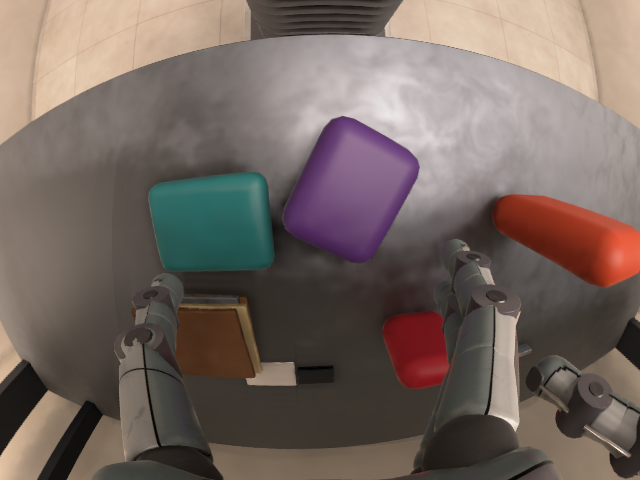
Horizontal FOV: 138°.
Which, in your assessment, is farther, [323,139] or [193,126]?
[193,126]

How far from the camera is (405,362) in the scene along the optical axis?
0.276 meters

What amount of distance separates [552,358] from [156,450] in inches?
5.03

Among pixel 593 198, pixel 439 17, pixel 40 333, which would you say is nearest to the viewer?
pixel 593 198

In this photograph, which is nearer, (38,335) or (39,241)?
(39,241)

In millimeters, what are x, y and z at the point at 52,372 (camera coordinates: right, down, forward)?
(-840, 416, 447)

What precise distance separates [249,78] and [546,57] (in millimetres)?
1677

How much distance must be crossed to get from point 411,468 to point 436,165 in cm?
71.6

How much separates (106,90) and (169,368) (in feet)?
1.361

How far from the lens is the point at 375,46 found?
25.9 cm

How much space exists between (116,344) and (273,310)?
12.21 inches

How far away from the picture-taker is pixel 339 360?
404mm

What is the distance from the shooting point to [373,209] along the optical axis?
0.275 metres

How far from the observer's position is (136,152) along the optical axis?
288 millimetres

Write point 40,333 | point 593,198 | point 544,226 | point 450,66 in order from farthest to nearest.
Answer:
point 40,333 > point 593,198 > point 450,66 > point 544,226

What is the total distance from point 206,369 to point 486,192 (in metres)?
0.497

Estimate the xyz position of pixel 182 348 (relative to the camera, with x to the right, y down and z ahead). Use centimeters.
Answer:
(-20.9, 16.5, 34.2)

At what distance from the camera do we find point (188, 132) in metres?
0.285

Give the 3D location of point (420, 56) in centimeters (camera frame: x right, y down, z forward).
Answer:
(12.7, -23.2, 26.3)

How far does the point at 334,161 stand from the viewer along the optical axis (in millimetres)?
258

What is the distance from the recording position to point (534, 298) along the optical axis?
38.9 cm

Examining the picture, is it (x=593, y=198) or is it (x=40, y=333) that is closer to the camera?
(x=593, y=198)

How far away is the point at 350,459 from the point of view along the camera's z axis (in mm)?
532
